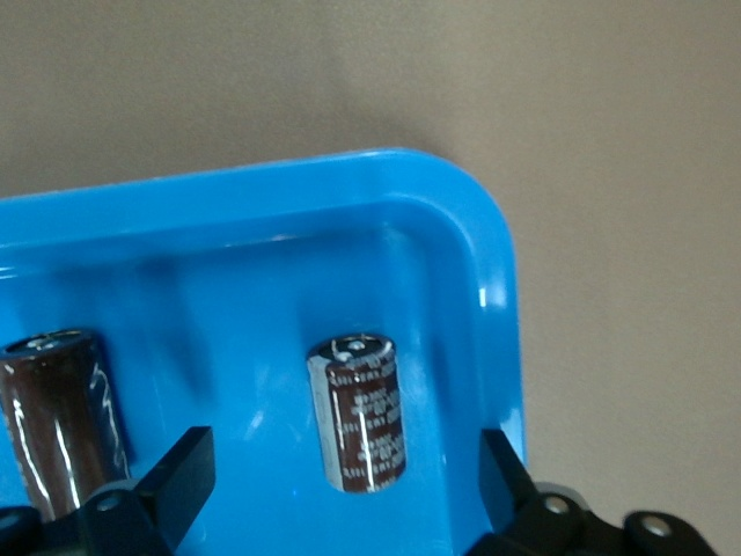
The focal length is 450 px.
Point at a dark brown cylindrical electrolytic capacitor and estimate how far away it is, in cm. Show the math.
Location: (351, 367)
Edges: (318, 420), (400, 407)
Span in the image = √((400 - 318)² + (420 - 407)²) = 83 px
True span ≈ 2.7 cm
Distance = focal length × true span / span in the image = 450 × 2.7 / 83 = 14.6 cm
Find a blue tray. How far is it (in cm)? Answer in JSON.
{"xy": [210, 277], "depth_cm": 16.0}
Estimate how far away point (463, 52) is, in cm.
14.8
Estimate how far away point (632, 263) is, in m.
0.164
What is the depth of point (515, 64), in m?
0.149
